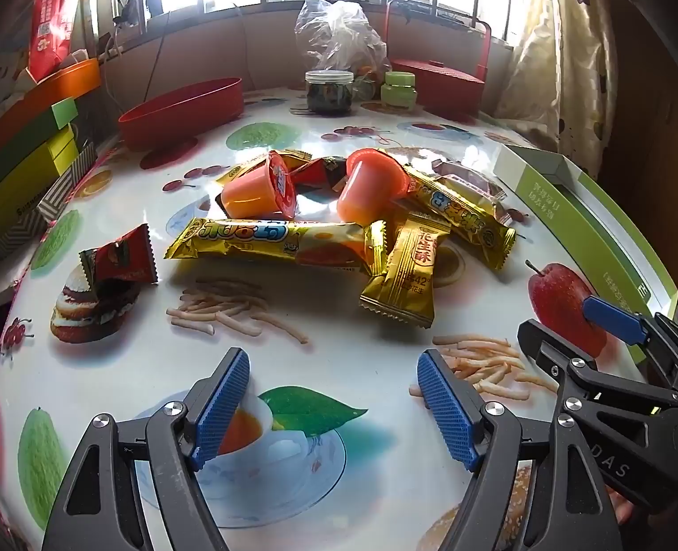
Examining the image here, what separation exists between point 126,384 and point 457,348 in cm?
17.6

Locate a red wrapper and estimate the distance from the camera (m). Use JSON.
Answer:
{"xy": [120, 257], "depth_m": 0.130}

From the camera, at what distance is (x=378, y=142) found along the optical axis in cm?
27.5

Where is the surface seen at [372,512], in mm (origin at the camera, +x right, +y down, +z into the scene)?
(14, 94, 78)

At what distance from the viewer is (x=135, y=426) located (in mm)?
59

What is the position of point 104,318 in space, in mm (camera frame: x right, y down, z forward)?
(-150, 26, 126)

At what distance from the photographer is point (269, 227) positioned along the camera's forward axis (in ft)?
0.465

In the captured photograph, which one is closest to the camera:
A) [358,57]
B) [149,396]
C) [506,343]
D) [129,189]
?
[149,396]

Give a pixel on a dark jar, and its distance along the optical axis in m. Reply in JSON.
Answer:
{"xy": [328, 92], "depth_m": 0.325}

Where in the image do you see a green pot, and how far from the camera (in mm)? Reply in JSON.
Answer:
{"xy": [399, 89], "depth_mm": 353}

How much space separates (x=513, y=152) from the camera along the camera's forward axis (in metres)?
0.211

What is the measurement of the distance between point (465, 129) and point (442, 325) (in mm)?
353

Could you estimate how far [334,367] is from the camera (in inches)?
4.75

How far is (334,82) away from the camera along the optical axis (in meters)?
0.313

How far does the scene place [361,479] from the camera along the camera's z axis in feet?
0.288

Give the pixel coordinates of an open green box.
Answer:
(590,223)

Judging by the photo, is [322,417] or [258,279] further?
[258,279]

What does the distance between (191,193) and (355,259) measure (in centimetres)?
16.8

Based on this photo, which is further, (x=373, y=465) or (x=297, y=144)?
(x=297, y=144)

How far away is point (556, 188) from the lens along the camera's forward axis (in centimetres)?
25.2

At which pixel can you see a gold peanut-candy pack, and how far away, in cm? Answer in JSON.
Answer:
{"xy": [406, 273], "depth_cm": 13.4}

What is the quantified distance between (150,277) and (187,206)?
0.078m

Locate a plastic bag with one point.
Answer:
(340, 32)
